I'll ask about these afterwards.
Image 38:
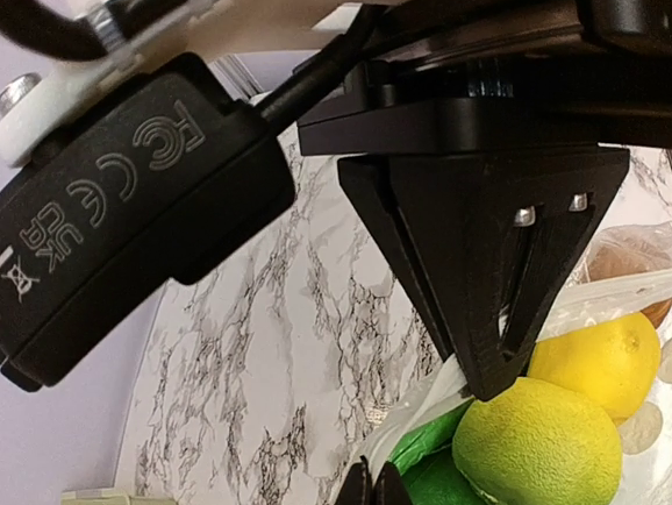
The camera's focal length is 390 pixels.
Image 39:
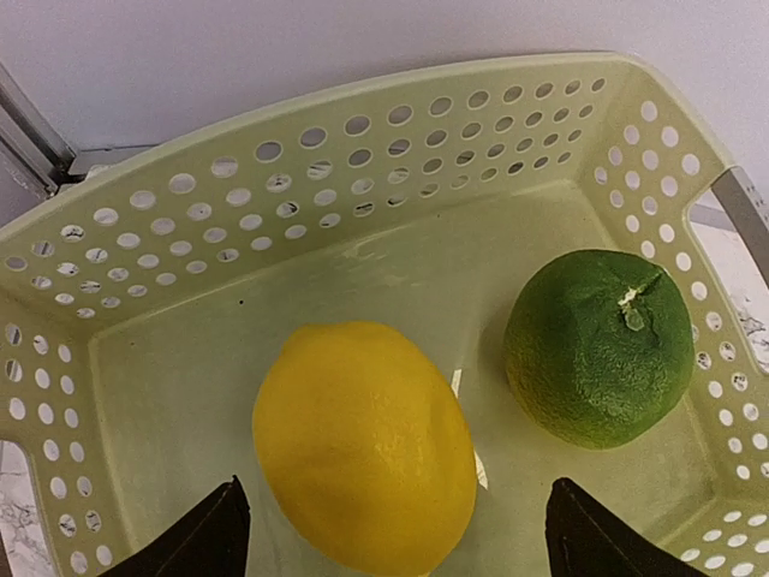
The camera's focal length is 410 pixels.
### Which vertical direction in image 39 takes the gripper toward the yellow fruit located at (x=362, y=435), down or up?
Up

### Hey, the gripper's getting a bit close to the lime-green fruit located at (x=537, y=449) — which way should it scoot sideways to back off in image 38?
Left

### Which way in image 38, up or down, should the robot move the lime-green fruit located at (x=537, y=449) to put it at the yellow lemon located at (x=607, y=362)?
Up

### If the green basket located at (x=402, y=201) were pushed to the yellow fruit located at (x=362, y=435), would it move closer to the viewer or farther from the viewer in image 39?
Closer

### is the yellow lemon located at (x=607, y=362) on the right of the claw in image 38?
Yep

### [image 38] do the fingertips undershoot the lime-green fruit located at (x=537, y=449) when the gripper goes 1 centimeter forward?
Yep

